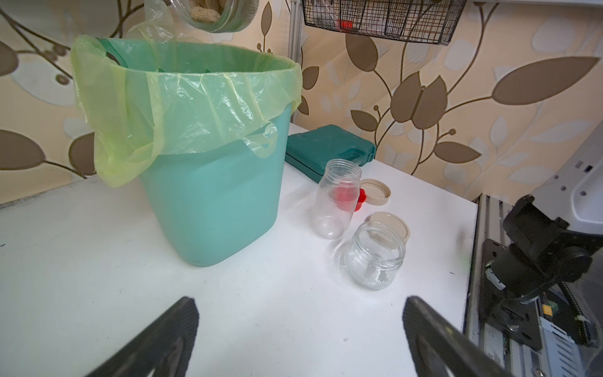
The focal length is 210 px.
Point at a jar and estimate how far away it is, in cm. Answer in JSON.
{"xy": [338, 193], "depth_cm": 34.6}
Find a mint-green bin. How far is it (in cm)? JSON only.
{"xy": [214, 191], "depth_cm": 24.9}
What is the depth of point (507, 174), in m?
0.554
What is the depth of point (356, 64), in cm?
69.5
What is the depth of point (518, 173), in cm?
53.9
